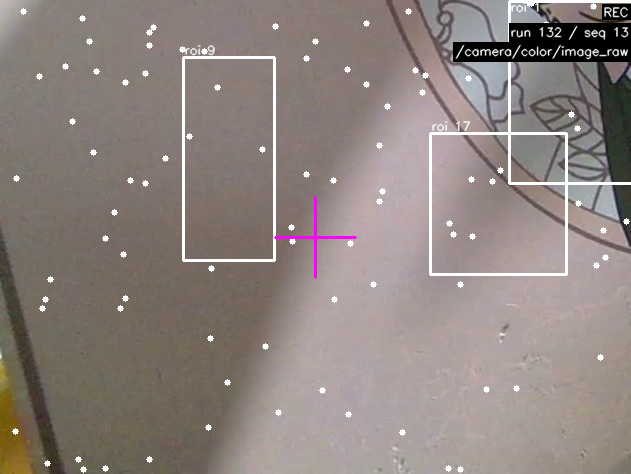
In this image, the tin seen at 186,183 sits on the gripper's left.
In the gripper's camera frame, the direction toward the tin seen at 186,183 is up.
